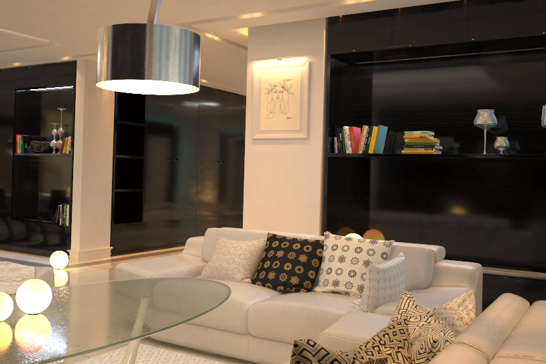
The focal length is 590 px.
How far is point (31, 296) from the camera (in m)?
2.433
